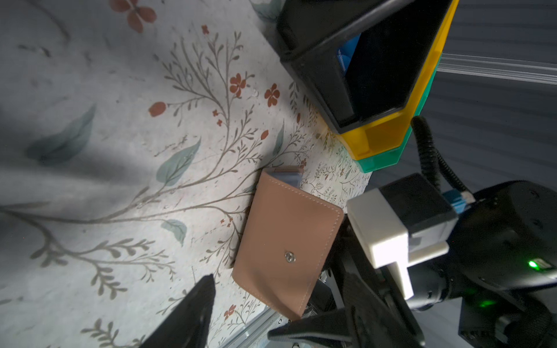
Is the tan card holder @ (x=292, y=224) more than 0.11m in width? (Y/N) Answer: N
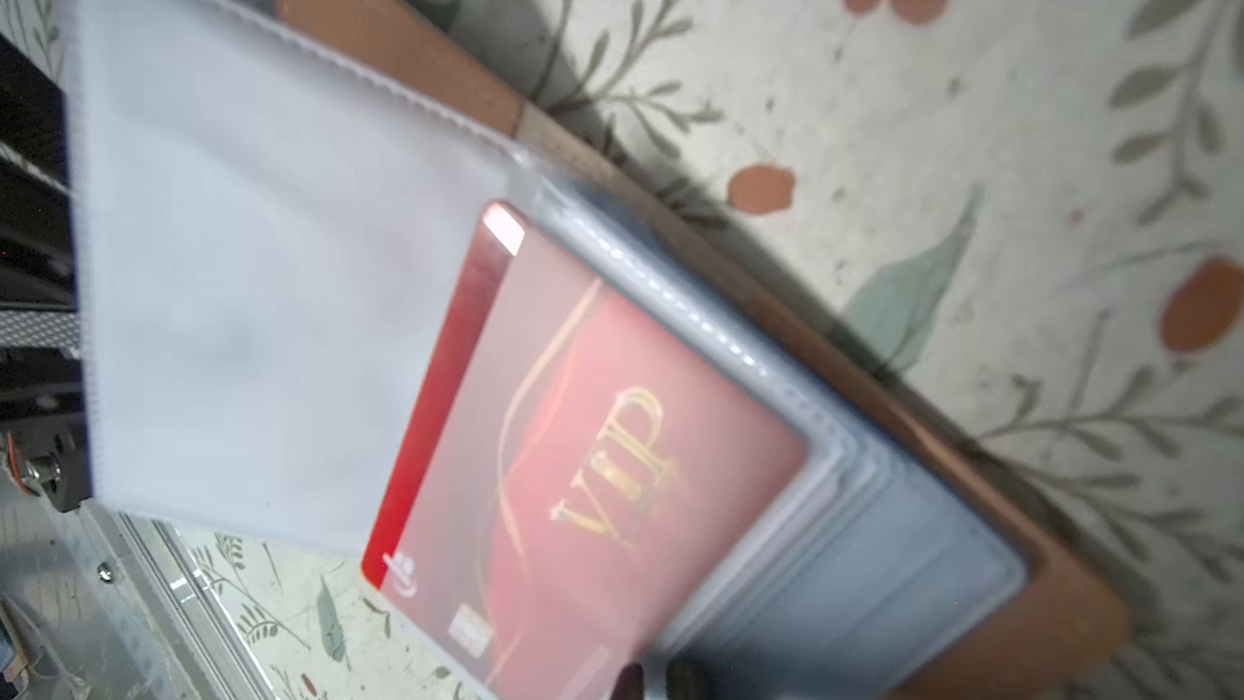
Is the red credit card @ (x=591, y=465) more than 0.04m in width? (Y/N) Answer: Y
